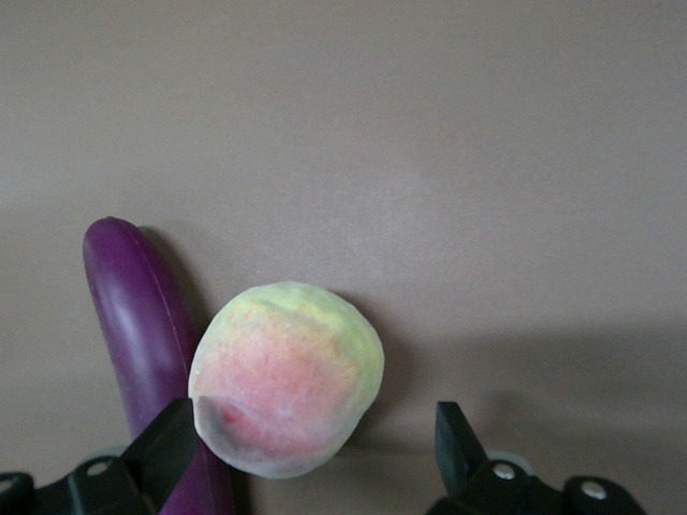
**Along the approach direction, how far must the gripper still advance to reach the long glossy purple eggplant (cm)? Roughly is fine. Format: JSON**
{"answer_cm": 3}

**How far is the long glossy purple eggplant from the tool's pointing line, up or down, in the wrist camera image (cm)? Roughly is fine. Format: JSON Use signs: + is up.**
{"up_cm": 3}

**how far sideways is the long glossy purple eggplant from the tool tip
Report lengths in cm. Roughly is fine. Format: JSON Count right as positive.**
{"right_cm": -8}

